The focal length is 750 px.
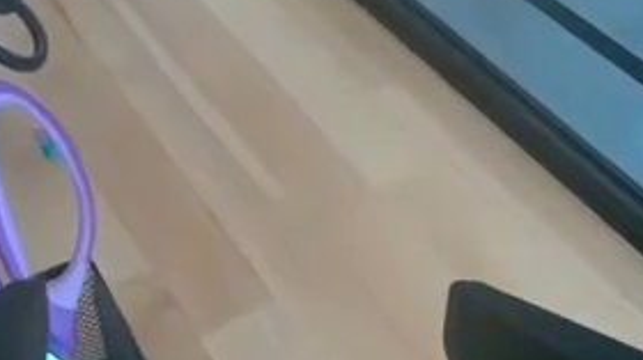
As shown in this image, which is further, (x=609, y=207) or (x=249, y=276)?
(x=609, y=207)

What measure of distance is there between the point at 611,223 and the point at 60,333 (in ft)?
1.079

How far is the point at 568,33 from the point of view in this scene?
200.8 cm

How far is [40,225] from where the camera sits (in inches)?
15.56

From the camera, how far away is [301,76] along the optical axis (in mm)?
504

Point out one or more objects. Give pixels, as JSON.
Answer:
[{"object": "scissors", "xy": [10, 218]}]

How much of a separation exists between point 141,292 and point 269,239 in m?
0.078

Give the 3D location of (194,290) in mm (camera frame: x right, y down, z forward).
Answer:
(-68, 58, 388)

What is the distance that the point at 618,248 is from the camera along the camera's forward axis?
0.452m

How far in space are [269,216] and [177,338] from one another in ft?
0.305

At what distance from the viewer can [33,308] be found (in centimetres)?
9.3

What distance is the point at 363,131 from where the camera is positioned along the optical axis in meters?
0.481

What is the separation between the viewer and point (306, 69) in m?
0.509

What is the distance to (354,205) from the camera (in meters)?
0.442

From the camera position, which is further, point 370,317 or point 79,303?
point 370,317

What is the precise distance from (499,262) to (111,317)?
0.773ft

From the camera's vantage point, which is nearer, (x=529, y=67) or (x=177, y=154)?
(x=177, y=154)

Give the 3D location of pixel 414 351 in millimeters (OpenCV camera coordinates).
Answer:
(45, 87, 387)
